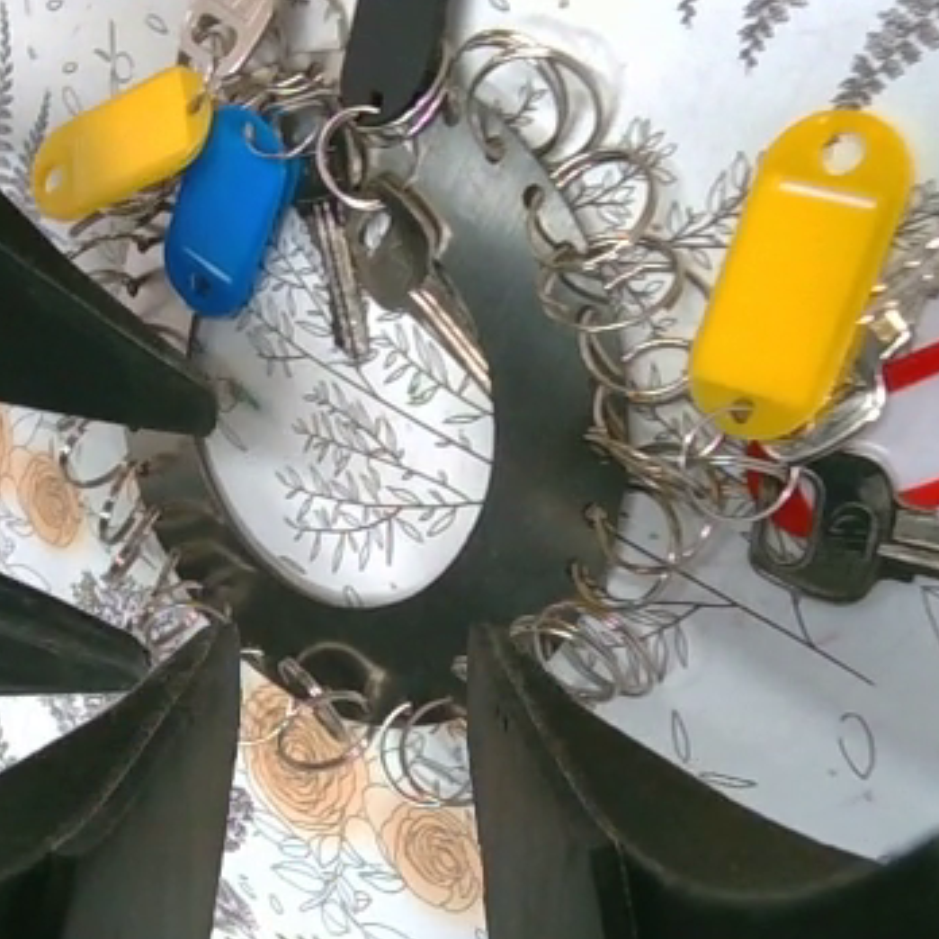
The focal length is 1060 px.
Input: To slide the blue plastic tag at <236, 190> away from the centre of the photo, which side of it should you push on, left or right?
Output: right
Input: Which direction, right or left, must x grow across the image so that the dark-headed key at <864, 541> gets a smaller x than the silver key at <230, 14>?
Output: left
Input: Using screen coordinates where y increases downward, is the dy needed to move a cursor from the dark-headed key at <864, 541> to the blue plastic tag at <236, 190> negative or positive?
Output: negative
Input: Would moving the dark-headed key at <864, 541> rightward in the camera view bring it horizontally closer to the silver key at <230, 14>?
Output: no
